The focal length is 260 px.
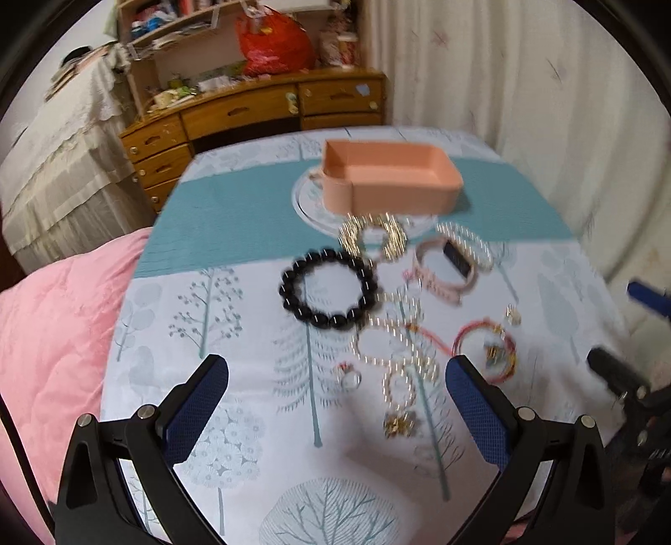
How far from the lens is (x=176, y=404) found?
6.8 centimetres

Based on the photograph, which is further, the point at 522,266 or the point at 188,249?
the point at 188,249

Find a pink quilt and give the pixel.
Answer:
[50,335]

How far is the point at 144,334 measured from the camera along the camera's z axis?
0.714 ft

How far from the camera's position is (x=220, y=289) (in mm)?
247

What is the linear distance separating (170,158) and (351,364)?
119.2 centimetres

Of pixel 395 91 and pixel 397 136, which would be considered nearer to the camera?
pixel 397 136

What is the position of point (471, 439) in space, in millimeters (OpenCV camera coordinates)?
(105, 119, 151)

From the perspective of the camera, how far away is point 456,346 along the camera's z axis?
0.650 ft

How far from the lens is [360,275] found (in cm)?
23.6

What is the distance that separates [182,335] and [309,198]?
0.23m

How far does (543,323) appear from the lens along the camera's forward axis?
0.658 ft

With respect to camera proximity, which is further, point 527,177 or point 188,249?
point 527,177

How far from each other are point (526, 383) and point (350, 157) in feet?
1.21

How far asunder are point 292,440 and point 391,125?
1113 millimetres

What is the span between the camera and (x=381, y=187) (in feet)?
0.87

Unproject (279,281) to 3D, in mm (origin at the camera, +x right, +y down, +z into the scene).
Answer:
(-53, -3, 249)

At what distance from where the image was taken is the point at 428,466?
0.14 meters
